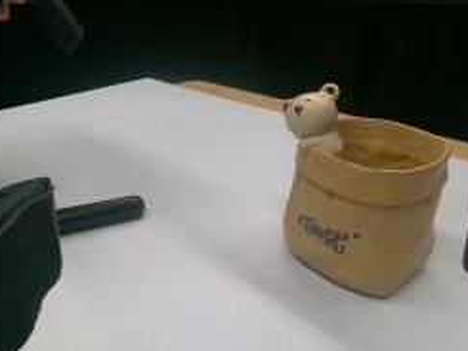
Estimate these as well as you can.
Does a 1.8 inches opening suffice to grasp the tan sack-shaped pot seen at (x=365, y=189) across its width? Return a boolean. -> false
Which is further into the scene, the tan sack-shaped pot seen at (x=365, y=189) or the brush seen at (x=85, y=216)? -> the brush
